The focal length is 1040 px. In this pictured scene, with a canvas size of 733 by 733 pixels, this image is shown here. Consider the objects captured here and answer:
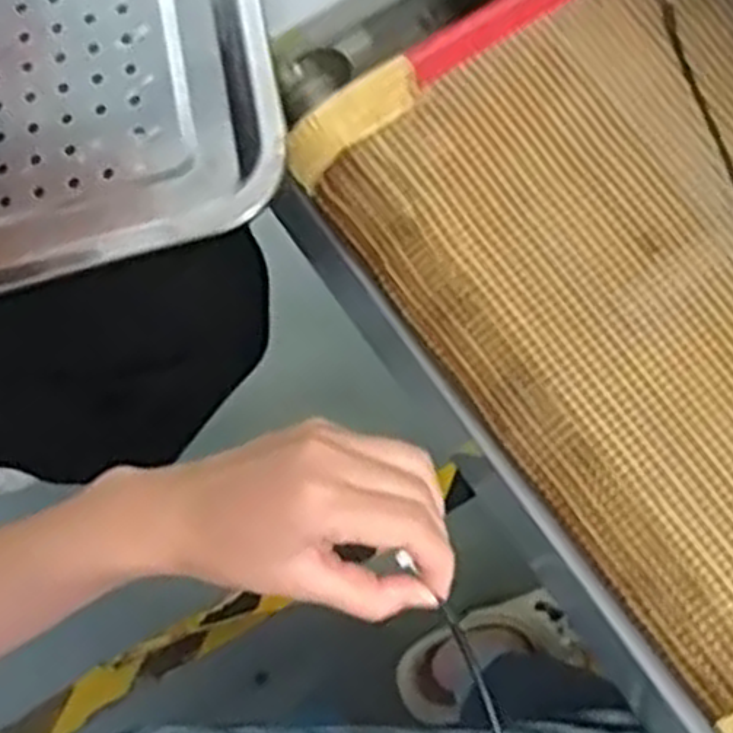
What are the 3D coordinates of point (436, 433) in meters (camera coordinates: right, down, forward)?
(0.073, 0.070, 1.068)

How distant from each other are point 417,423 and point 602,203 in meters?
0.557

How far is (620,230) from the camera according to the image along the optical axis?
0.526m

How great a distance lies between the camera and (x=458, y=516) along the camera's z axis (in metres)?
1.074

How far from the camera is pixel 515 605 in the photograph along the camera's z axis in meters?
0.988

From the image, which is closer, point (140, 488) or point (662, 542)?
point (140, 488)

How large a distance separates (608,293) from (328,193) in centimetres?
15.3

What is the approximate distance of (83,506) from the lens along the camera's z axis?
41.0 centimetres

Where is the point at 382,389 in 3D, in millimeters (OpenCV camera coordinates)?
(18, 25, 1068)

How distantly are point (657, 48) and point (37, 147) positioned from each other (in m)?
0.324

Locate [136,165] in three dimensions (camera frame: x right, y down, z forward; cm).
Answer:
(-11.1, -9.7, 54.2)

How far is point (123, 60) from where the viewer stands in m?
0.568

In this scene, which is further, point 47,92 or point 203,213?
point 47,92

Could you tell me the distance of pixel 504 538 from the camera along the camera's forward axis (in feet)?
3.435

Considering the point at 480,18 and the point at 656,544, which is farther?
the point at 480,18

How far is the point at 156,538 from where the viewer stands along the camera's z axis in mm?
398

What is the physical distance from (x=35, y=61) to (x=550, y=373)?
310mm

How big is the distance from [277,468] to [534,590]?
0.672 meters

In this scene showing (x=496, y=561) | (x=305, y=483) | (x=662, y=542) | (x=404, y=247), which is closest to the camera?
(x=305, y=483)

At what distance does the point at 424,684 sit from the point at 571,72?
0.583 metres

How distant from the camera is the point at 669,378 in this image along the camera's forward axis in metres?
0.494

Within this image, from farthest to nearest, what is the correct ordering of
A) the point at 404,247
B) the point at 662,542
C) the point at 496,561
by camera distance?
1. the point at 496,561
2. the point at 404,247
3. the point at 662,542

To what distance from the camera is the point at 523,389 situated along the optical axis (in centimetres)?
50.3
